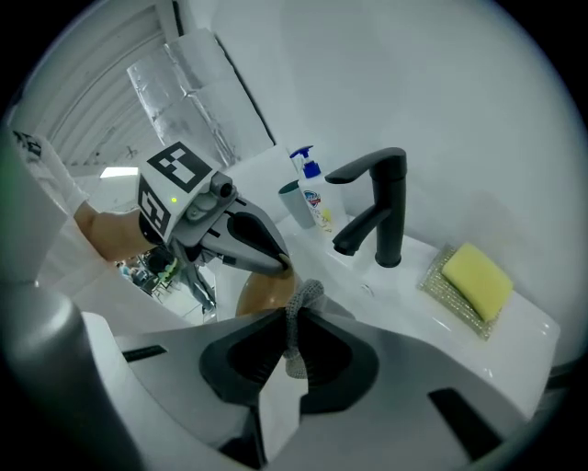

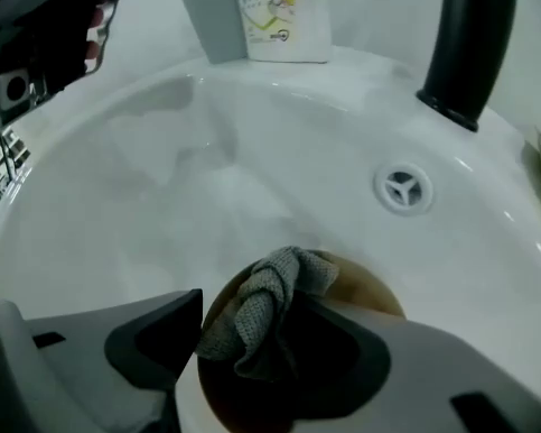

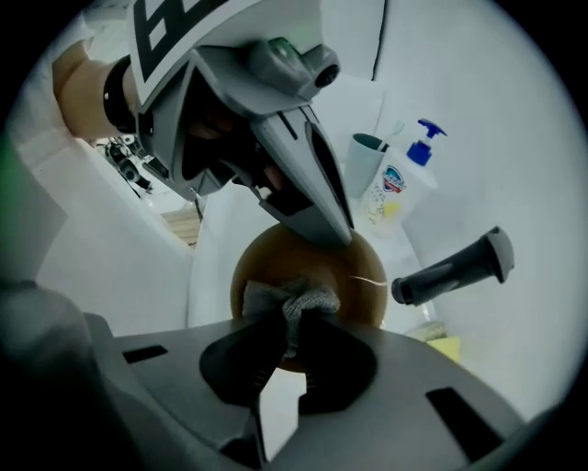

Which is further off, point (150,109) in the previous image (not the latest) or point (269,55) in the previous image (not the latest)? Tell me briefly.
Point (150,109) in the previous image (not the latest), by depth.
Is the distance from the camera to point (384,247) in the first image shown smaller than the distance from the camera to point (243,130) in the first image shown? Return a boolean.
True
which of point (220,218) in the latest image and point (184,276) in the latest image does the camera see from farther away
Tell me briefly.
Point (220,218) in the latest image is more distant.
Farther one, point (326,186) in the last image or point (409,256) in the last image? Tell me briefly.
Point (409,256) in the last image, by depth.
